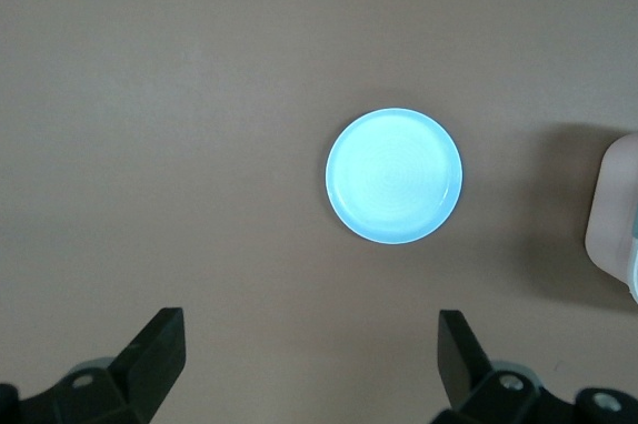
Q: To pick up the light blue plate, how wide is it across in inches?
A: Approximately 7.3 in
